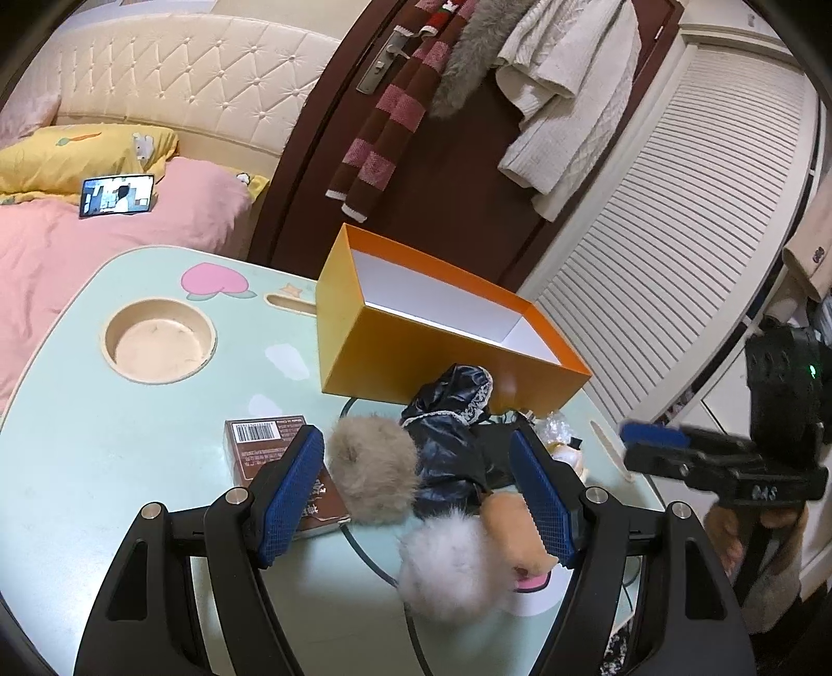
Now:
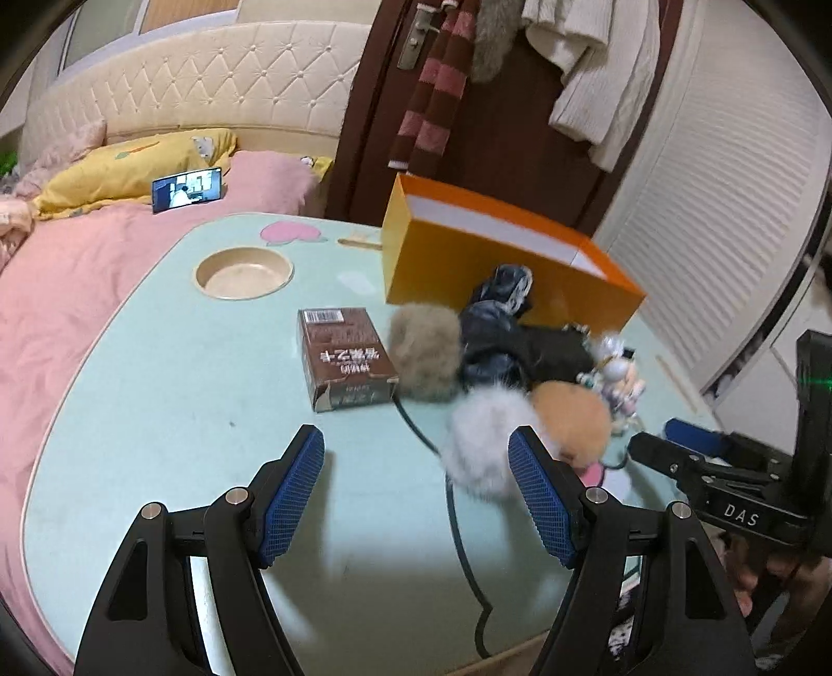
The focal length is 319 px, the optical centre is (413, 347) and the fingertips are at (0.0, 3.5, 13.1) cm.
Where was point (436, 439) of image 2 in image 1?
[390, 570]
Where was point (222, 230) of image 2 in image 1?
[140, 268]
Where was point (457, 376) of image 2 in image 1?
[412, 505]
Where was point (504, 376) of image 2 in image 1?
[461, 502]
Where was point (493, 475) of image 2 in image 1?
[454, 601]
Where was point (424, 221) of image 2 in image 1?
[379, 309]
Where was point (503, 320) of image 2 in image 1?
[459, 433]
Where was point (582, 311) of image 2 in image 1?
[529, 395]
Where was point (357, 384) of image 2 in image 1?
[304, 528]
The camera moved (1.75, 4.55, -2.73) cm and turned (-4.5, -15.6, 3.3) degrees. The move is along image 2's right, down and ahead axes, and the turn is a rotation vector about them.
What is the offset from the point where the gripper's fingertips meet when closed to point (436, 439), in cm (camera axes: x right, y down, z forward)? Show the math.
In image 1: (390, 570)
Lens distortion: too large to triangulate
Depth by eye ~ 15.3 cm
Right of the camera = (x - centre x) * depth / focal length = (436 - 413) * 15.3 / 319 = 1.1 cm
Down from the camera = (y - centre y) * depth / focal length = (439 - 347) * 15.3 / 319 = 4.4 cm
Offset = (right, down, depth) - fingertips = (1.1, 4.4, 15.3) - (0.0, 3.5, 13.1) = (1.1, 0.9, 2.2) cm
Would the fingertips close on that exact spot? no
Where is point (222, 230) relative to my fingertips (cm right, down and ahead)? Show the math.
In image 1: (140, 268)
Lens distortion: too large to triangulate
Depth by eye ~ 24.6 cm
Right of the camera ~ -17.9 cm
Down from the camera ~ -11.1 cm
Offset = (right, down, depth) - fingertips = (-17.9, -11.1, 24.6) - (0.0, 3.5, 13.1) = (-17.9, -14.6, 11.5) cm
Would the fingertips close on that exact spot? no
